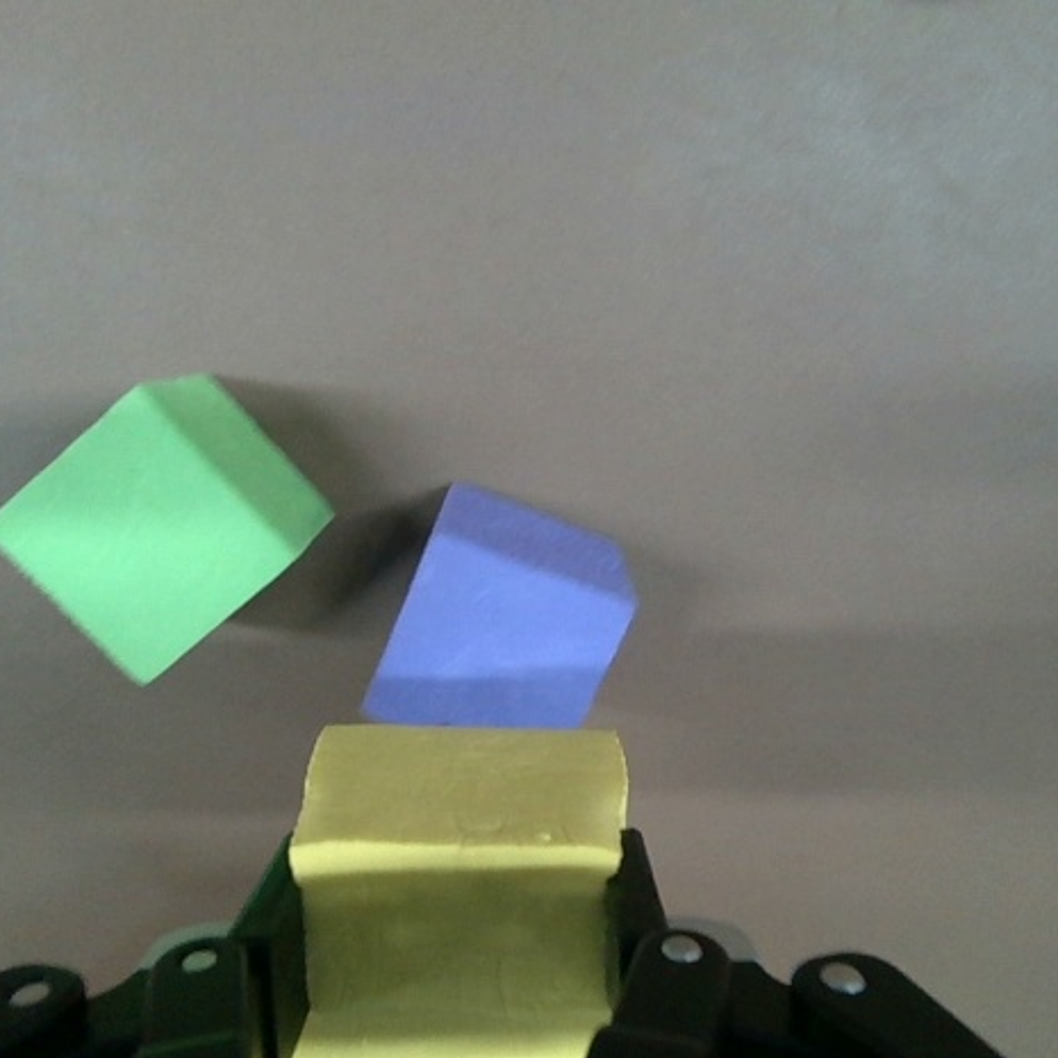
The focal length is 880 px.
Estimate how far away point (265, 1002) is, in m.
0.120
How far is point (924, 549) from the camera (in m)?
0.294
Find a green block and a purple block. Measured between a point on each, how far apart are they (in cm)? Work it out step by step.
Green block: at (169, 513), depth: about 22.9 cm
Purple block: at (519, 608), depth: about 23.7 cm
Gap across the image: about 9.5 cm
Depth gap = 23.7 - 22.9 = 0.8 cm
Straight-line distance = sqrt(gap across the image^2 + depth gap^2) = sqrt(9.5^2 + 0.8^2) = 9.5 cm
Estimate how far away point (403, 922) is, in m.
0.140
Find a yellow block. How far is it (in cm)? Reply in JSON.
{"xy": [453, 854], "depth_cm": 13.9}
